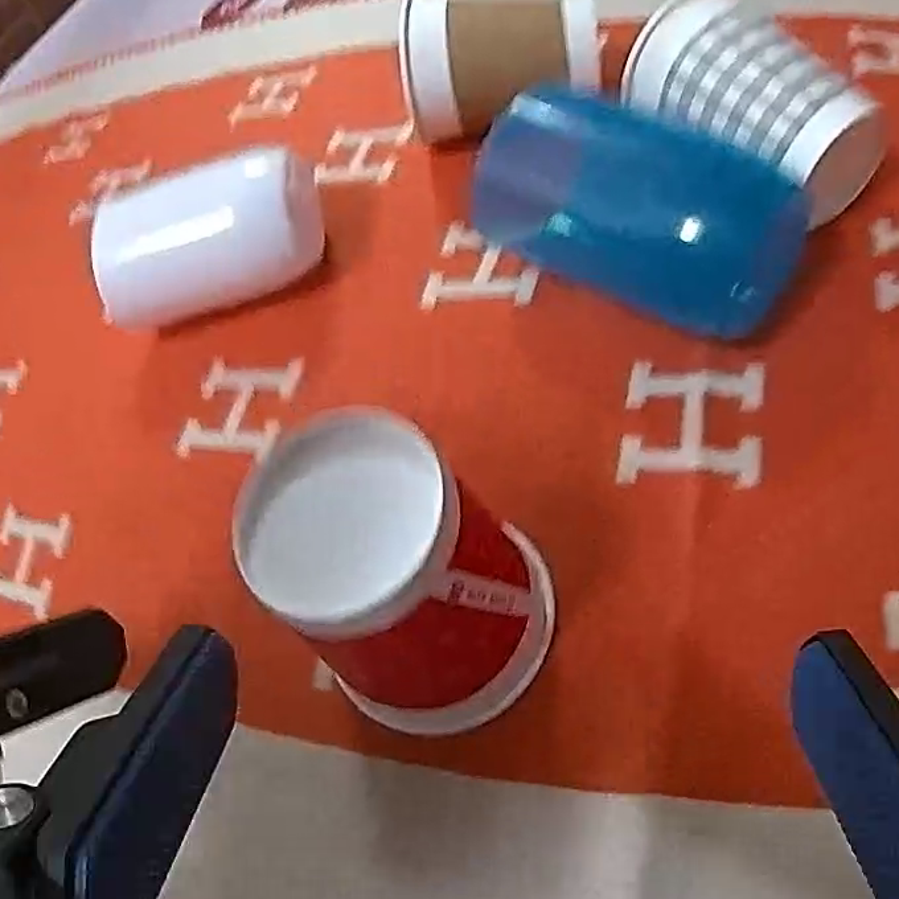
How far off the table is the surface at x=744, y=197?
5.2 cm.

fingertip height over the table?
10.3 cm.

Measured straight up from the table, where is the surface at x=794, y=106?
5.4 cm.

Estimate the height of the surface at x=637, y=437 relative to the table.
0.0 cm.

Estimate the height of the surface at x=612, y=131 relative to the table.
5.9 cm.

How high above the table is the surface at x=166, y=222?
5.3 cm.

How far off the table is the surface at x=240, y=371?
0.0 cm.

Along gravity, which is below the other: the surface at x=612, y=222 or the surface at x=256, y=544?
The surface at x=612, y=222.

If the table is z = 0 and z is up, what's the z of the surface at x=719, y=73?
5.7 cm.

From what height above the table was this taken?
22.9 cm.

